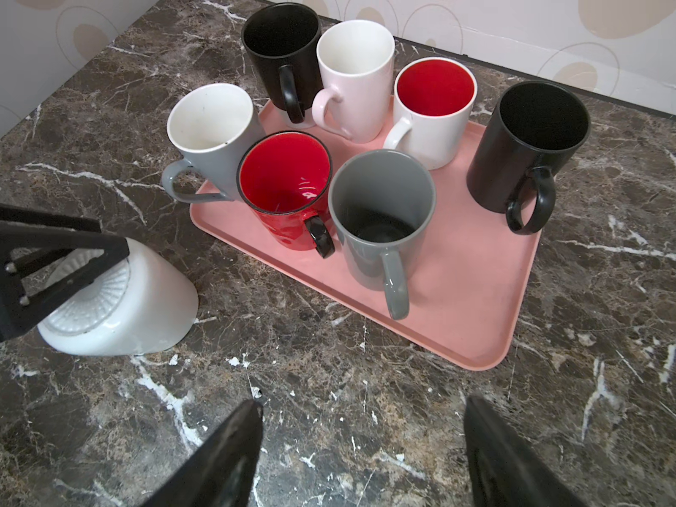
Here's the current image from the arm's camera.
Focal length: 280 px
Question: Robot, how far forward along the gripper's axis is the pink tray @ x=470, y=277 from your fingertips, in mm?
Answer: The pink tray @ x=470, y=277 is 196 millimeters ahead.

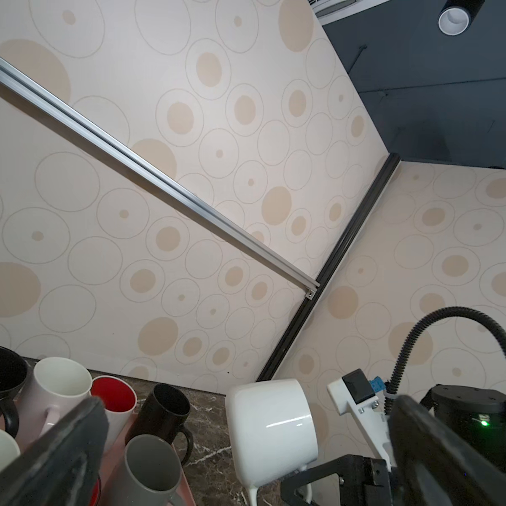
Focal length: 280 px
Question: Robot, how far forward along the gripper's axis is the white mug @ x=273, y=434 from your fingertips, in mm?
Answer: The white mug @ x=273, y=434 is 108 millimeters ahead.

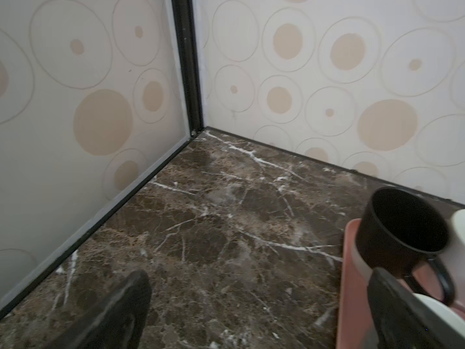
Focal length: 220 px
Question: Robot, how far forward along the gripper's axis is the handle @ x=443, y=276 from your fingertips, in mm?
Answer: The handle @ x=443, y=276 is 84 millimeters ahead.

